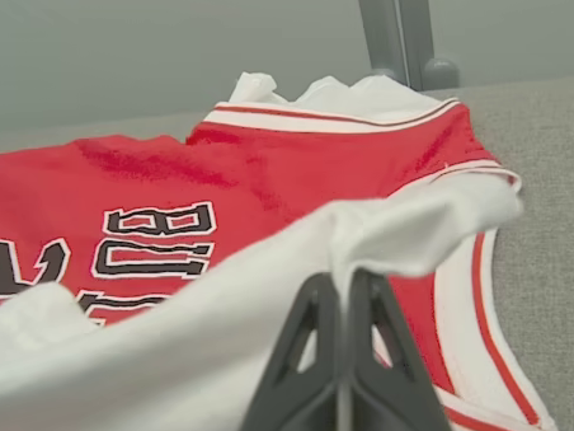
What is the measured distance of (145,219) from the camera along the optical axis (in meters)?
0.336

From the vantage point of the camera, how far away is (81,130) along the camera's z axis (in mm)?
521

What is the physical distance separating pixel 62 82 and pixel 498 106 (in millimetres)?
649

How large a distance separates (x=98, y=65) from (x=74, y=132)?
34.0 cm

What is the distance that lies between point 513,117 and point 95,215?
0.788 feet

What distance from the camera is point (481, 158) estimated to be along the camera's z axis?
0.303m

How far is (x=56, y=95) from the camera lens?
0.866 m

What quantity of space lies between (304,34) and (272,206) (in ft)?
1.489

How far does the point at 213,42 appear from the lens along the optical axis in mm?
756

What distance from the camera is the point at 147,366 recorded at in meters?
0.140

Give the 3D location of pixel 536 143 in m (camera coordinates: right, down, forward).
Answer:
(0.130, -0.037, 0.320)

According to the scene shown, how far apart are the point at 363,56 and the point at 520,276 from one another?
1.702 ft

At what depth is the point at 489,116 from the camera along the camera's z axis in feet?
1.172

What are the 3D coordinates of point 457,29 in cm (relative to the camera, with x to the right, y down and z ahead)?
(18.8, -20.3, 68.4)

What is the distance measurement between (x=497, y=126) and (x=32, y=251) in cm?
26.1

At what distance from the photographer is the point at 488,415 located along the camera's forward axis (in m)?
0.194

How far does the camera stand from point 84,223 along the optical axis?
0.347 m

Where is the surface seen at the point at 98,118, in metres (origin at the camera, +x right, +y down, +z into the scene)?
(-0.255, -0.130, 0.872)
